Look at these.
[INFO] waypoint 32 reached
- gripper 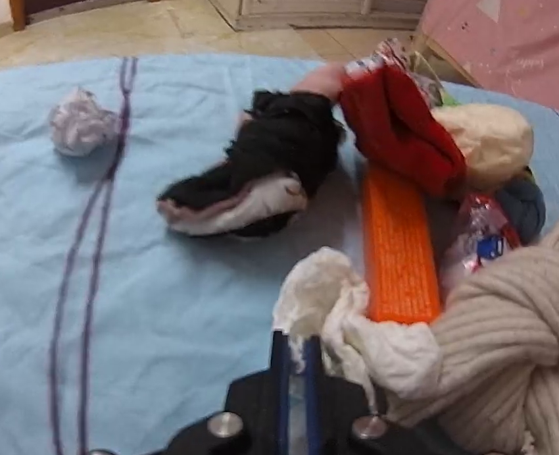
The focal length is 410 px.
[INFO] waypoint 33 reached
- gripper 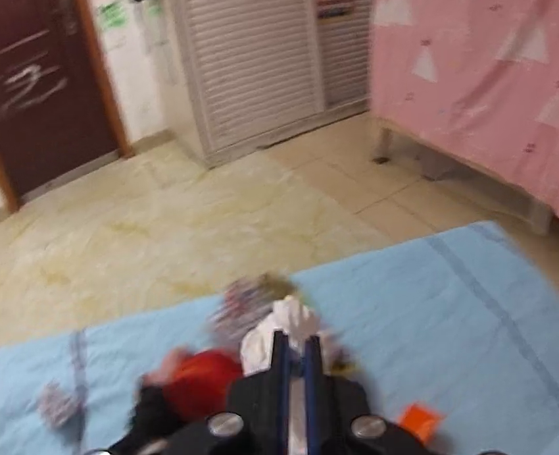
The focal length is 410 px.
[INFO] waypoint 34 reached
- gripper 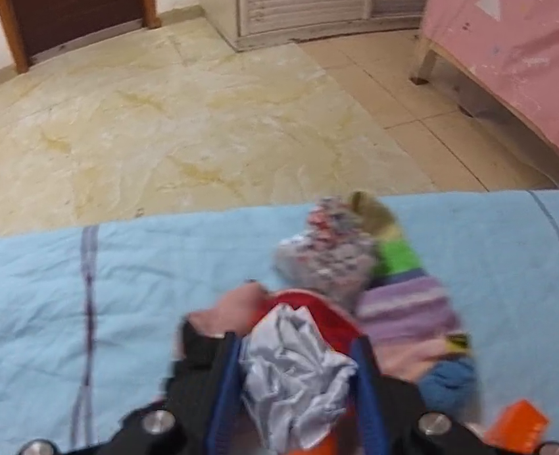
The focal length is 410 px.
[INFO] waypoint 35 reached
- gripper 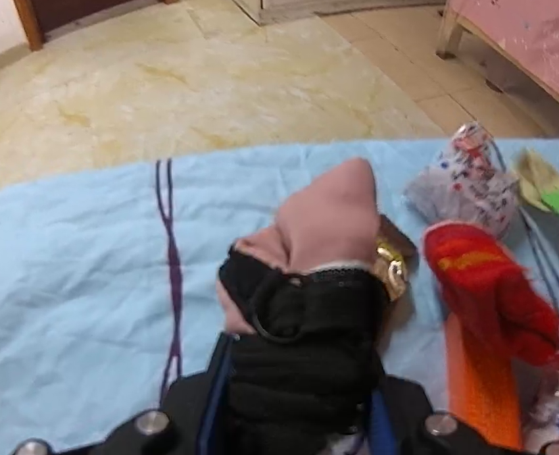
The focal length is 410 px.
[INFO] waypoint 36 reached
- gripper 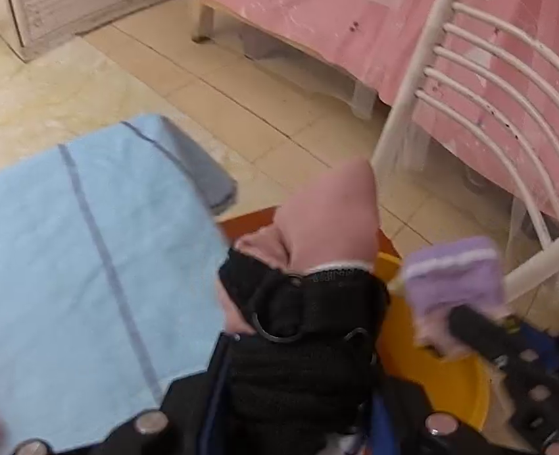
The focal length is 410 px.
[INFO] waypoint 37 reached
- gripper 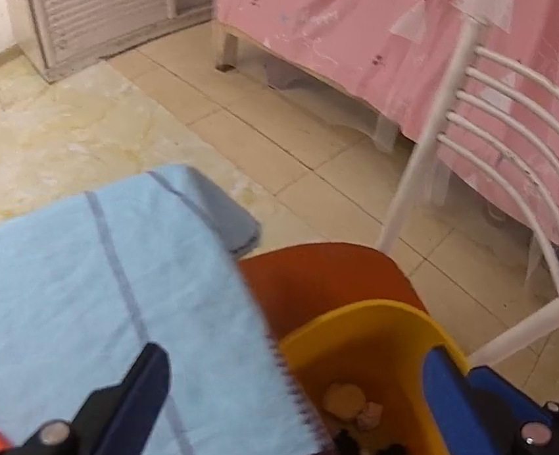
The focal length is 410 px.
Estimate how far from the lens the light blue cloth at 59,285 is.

About 258 mm.

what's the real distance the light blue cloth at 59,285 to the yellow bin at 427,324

About 335 mm.

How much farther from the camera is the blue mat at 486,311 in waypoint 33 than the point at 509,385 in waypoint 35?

183 mm.

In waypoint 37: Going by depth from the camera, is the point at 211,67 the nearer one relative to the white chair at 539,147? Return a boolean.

False

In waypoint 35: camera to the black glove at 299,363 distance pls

About 90 mm.

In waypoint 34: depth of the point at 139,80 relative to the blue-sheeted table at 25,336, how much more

About 1549 mm.

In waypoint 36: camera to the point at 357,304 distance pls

About 93 mm.

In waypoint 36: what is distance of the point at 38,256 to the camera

About 236 mm.

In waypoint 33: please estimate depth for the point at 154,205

About 1950 mm.

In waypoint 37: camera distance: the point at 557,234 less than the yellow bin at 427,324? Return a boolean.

False

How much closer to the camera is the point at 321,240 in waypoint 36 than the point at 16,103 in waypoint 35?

1457 mm.

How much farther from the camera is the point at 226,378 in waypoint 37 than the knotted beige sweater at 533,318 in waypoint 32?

136 mm.

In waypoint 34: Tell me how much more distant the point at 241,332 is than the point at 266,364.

About 90 mm.

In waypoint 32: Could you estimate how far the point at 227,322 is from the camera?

About 145 mm.

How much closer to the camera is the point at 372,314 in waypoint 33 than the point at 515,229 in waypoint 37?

992 mm.

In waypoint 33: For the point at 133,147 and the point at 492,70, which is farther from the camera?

The point at 133,147.

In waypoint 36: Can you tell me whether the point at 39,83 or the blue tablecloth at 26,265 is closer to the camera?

The blue tablecloth at 26,265.

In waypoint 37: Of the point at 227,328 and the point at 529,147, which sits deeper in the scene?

The point at 529,147.

